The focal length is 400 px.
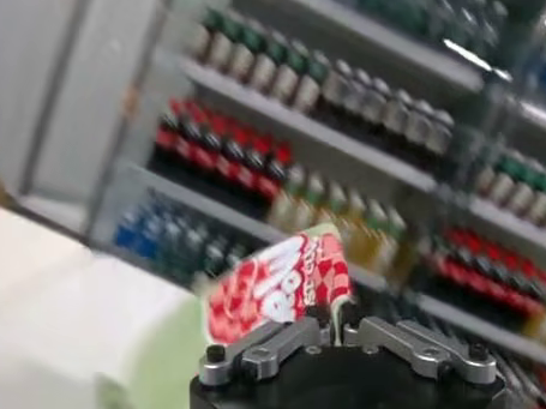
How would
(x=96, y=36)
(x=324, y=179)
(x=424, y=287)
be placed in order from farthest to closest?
(x=96, y=36)
(x=324, y=179)
(x=424, y=287)

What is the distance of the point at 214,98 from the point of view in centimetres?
152.9

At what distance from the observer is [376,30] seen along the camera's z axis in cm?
116.6

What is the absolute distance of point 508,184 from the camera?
120.7 cm

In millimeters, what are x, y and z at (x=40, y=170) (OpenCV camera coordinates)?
(-1084, -156, 1957)

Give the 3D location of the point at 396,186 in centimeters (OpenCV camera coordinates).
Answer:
(48.1, -7.0, 150.1)

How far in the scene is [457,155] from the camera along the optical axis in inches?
44.53

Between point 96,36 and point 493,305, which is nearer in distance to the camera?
point 493,305

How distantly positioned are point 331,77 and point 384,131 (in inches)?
9.21

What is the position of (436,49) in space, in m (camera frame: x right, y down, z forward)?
(0.512, -0.485, 1.206)

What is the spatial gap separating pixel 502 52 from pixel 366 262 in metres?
0.759

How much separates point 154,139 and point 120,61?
745 millimetres

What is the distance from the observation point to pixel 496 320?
126.5 centimetres

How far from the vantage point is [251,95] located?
1.207 metres

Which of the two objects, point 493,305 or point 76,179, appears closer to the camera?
point 493,305

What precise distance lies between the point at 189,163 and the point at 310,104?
0.418 metres

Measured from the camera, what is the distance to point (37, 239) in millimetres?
537

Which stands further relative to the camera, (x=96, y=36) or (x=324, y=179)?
(x=96, y=36)

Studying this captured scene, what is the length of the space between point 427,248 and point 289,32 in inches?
35.85

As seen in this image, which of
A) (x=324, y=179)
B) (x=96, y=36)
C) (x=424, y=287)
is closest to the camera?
(x=424, y=287)

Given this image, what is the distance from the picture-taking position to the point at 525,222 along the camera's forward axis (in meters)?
1.211

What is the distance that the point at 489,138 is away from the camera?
106.8 cm

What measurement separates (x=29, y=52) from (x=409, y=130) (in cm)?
168.0
